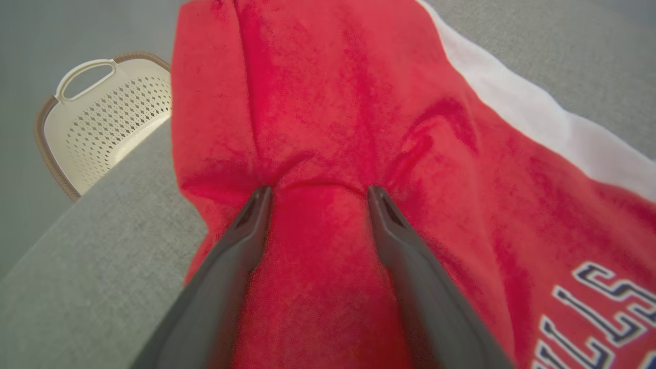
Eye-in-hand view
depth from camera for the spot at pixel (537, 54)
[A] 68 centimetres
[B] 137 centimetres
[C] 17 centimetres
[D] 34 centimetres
C
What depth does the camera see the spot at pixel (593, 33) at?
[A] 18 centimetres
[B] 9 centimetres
A
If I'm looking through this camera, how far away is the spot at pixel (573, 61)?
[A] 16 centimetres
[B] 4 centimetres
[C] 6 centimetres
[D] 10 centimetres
A
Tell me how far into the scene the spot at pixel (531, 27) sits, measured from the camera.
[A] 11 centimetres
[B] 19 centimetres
B
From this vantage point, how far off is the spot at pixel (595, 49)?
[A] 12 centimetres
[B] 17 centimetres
B
